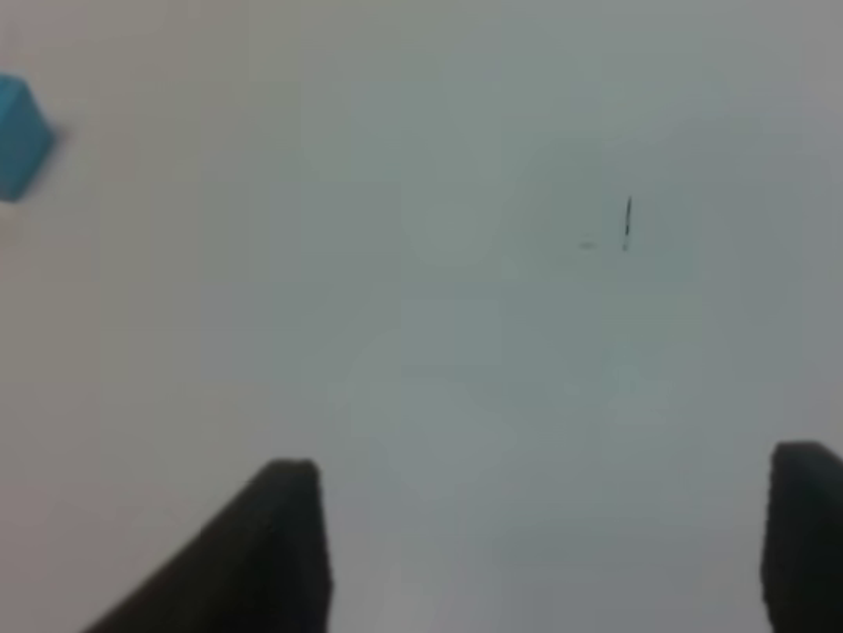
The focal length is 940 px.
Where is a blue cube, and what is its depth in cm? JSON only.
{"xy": [25, 135], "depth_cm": 44.1}
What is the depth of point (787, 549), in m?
0.110
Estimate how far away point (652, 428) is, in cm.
38.1
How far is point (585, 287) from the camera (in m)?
0.419
